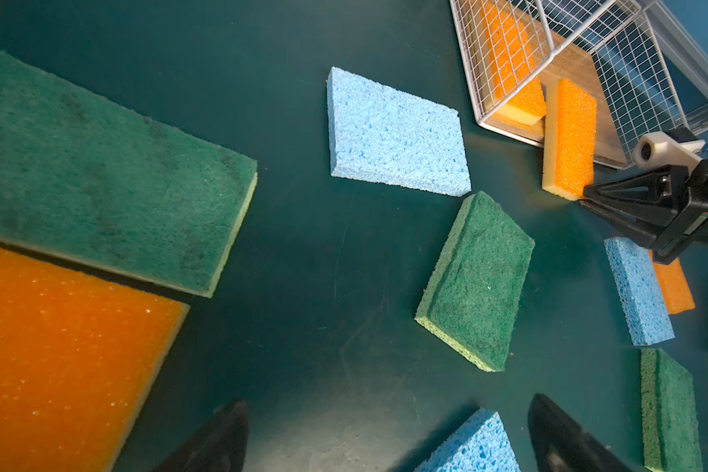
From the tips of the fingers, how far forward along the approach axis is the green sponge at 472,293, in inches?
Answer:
About 3.8 inches, forward only.
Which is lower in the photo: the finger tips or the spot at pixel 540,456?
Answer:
In the photo, the spot at pixel 540,456 appears lower than the finger tips.
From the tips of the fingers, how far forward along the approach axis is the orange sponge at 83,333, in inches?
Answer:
About 0.7 inches, forward only.
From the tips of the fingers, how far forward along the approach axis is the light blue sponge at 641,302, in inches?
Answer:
About 7.4 inches, forward only.
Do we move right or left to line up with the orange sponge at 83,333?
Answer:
Left, judging by the image.
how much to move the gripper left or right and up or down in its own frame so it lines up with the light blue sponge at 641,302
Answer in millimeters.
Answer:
It's 286 millimeters to the right and 117 millimeters down.
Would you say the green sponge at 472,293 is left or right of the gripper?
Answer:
Looks like right.
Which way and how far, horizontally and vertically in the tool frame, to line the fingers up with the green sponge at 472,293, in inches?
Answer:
The alignment correction needed for the green sponge at 472,293 in the gripper's frame is 2.3 inches to the right and 1.4 inches down.
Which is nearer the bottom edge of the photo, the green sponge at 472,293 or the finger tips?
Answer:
The finger tips are nearer the bottom of the photo than the green sponge at 472,293.
